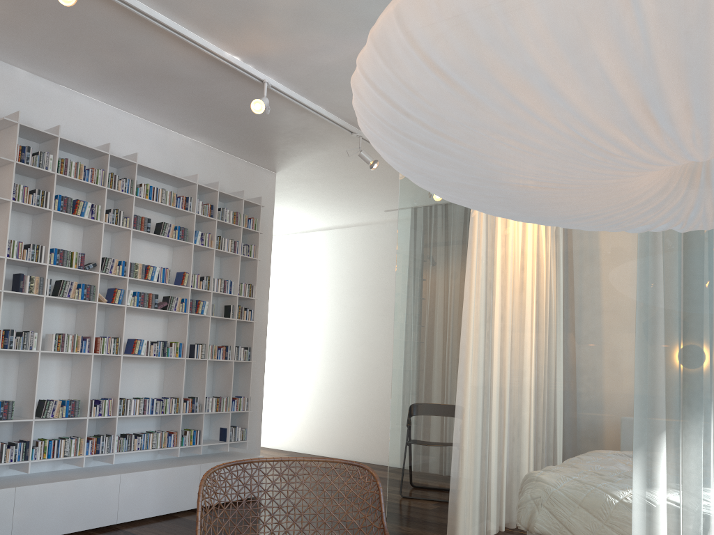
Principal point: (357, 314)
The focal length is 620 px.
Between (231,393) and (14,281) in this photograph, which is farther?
(231,393)

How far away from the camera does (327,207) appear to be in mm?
6698

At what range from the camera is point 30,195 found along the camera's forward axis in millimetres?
3601

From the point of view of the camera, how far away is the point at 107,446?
13.0 ft

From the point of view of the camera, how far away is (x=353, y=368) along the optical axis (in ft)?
23.7

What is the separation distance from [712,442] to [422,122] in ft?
5.77

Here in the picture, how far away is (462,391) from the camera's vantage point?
279 cm

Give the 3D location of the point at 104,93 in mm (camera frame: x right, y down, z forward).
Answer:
(-1663, -1454, 4068)

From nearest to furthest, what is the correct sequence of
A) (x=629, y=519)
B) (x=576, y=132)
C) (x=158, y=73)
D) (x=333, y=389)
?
1. (x=576, y=132)
2. (x=629, y=519)
3. (x=158, y=73)
4. (x=333, y=389)

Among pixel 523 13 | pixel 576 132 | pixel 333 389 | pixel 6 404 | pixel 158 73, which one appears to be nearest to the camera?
pixel 523 13

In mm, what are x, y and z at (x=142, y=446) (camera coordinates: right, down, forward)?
(-1456, 904, 4186)

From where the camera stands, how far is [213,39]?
10.9 ft

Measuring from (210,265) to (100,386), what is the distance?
47.0 inches

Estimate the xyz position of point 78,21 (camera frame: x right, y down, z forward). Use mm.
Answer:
(-1450, -1521, 3209)

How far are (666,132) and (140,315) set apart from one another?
158 inches

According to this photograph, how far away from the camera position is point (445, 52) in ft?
3.08

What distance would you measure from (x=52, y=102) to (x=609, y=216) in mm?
3693

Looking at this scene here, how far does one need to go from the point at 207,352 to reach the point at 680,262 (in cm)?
332

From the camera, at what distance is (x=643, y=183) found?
1309 mm

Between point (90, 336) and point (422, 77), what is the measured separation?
3423 millimetres

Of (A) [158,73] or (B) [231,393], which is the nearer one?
(A) [158,73]

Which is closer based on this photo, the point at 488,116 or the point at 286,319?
the point at 488,116

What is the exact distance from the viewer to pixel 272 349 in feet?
26.2
